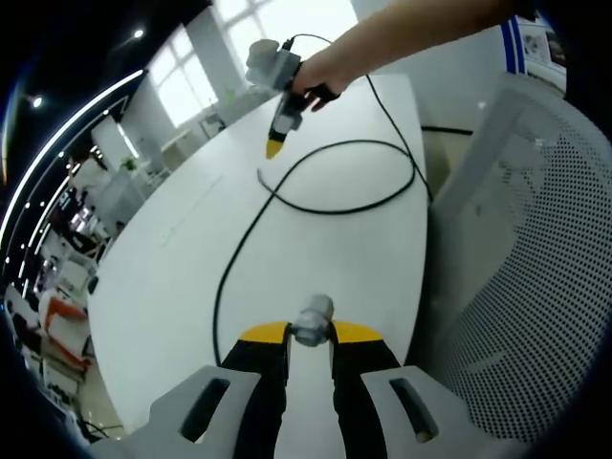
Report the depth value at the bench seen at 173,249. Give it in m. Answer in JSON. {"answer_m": 0.412}
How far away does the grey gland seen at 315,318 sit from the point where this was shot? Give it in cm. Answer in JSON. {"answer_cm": 10.5}
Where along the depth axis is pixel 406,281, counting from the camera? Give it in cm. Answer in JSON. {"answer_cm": 21.6}
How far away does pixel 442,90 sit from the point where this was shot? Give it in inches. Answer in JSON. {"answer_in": 53.3}
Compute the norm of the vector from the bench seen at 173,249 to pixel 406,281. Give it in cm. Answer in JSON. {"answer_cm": 48.9}
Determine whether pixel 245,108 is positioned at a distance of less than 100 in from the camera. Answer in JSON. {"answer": true}
